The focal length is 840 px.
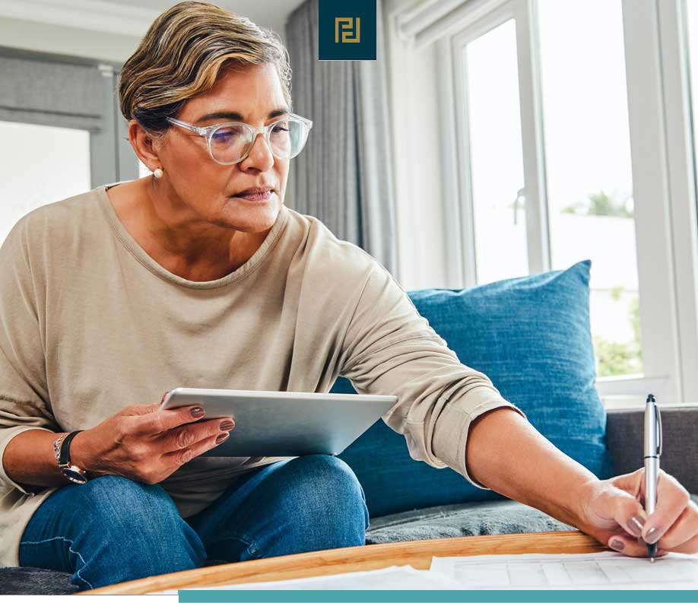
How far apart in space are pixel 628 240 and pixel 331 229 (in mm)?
1131

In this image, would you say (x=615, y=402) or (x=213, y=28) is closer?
(x=213, y=28)

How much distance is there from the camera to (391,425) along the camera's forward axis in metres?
1.08

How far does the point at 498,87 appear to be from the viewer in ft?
9.53

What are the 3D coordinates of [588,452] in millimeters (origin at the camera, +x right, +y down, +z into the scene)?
(456, 287, 1601)

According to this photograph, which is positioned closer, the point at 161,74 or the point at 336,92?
the point at 161,74

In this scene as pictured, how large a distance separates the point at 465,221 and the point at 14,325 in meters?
2.16

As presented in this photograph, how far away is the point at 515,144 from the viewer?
9.31 feet

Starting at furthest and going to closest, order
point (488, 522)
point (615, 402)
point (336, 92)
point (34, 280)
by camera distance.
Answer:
point (336, 92) > point (615, 402) > point (488, 522) > point (34, 280)

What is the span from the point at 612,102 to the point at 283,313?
5.23 feet

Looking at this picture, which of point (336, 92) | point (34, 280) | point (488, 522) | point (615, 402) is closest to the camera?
point (34, 280)

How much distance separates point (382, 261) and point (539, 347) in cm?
131

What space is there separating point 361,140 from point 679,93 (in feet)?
3.90

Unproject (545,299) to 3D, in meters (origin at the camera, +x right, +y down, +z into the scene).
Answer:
(0.40, 0.00, 1.69)

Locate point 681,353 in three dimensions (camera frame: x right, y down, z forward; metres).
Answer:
(0.81, 0.13, 2.05)

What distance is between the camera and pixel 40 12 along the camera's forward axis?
3.25 metres

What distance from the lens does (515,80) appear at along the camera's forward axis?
9.26 feet

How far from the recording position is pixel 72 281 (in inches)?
44.8

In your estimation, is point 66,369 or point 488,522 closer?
point 66,369

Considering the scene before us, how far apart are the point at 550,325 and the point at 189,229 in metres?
0.80

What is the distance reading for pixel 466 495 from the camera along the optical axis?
1612 mm

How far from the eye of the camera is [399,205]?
3.04 m

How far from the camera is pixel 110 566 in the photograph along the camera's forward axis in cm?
85
